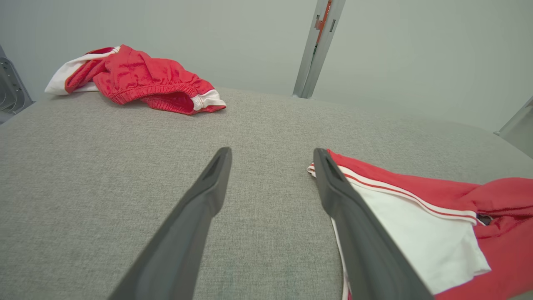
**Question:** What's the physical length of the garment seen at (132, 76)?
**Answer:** 10 inches

